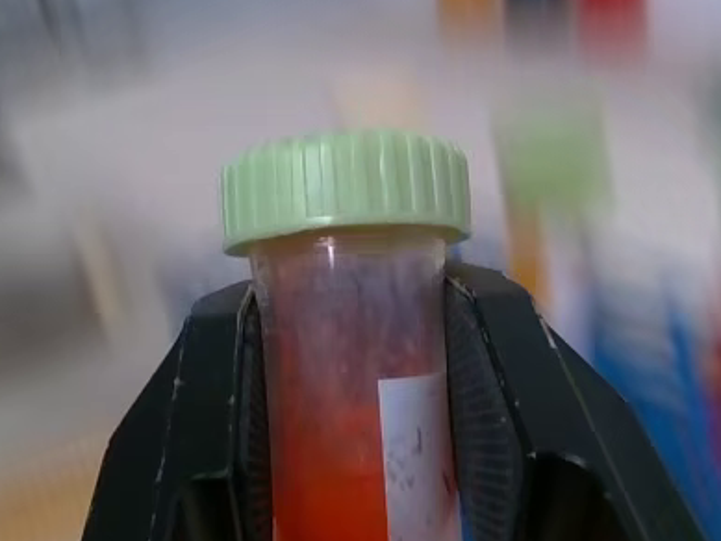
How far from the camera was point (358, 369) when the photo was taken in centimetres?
8.8

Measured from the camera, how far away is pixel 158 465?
2.56 inches

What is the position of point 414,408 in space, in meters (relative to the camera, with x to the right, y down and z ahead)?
(0.006, 0.017, 0.089)

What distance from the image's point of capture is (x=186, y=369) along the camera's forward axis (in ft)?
0.258

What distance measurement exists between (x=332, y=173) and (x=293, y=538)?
0.045 metres

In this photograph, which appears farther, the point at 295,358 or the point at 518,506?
the point at 295,358

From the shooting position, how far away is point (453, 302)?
0.093 metres

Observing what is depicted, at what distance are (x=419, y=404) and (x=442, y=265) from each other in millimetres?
18

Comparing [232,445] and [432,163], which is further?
[432,163]

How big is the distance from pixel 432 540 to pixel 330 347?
0.088ft

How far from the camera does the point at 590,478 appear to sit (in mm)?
66

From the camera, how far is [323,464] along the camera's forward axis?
88mm

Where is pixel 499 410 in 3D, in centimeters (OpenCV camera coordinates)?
(1.3, 1.4, 7.3)

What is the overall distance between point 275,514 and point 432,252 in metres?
0.038

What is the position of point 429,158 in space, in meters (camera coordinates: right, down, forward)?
(0.008, -0.013, 0.089)

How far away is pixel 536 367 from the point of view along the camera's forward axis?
0.076 m

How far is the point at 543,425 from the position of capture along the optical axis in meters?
0.069

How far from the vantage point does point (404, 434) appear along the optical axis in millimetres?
89
